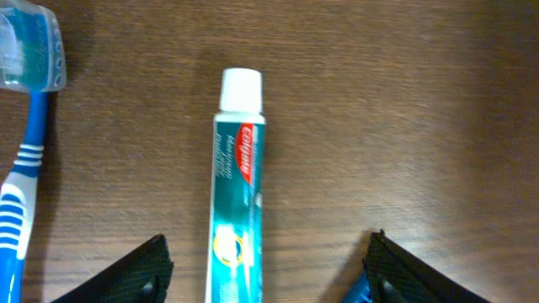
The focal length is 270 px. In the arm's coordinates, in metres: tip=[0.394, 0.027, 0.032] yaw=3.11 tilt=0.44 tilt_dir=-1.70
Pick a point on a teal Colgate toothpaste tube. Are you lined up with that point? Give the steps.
Teal Colgate toothpaste tube: at (234, 245)
Where the gripper would land: (265, 226)
Gap right in the picture ≈ -0.013 m
Gap up in the picture ≈ -0.007 m
Picture right, in the arm's axes = (cos(yaw), sin(yaw)) = (cos(3.11), sin(3.11)) = (-1.000, 0.032)
Picture up, in the arm's axes = (-sin(yaw), cos(yaw)) = (-0.032, -1.000)
Move = gap right × picture right + gap up × picture up = -0.013 × (-1.000, 0.032) + (-0.007) × (-0.032, -1.000) = (0.013, 0.007) m
Goal = tip + move = (0.394, 0.027) + (0.013, 0.007) = (0.407, 0.034) m
Length of the move = √(0.013² + 0.007²) = 0.015 m
Lined up (within 0.02 m)? 0.015 < 0.02, so yes
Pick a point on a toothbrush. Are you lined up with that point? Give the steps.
Toothbrush: at (32, 60)
Where the gripper would land: (265, 226)
Gap right in the picture ≈ -0.095 m
Gap up in the picture ≈ 0.069 m
Picture right, in the arm's axes = (cos(yaw), sin(yaw)) = (cos(3.11), sin(3.11)) = (-1.000, 0.032)
Picture up, in the arm's axes = (-sin(yaw), cos(yaw)) = (-0.032, -1.000)
Move = gap right × picture right + gap up × picture up = -0.095 × (-1.000, 0.032) + 0.069 × (-0.032, -1.000) = (0.093, -0.072) m
Goal = tip + move = (0.394, 0.027) + (0.093, -0.072) = (0.487, -0.045) m
Length of the move = √(0.093² + (-0.072)²) = 0.118 m
Lined up (within 0.02 m)? 0.118 ≥ 0.02, so no
